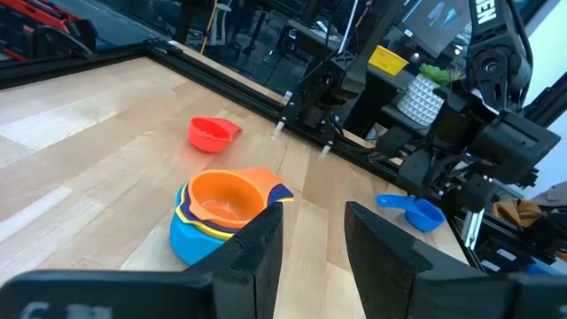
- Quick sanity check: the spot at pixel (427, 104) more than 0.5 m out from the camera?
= Yep.
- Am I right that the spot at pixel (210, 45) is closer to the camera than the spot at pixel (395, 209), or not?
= Nope.
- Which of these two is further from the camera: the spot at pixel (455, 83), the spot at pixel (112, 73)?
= spot at pixel (112, 73)
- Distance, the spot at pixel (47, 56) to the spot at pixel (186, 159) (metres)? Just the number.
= 0.271
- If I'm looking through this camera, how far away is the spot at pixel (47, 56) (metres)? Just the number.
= 0.420
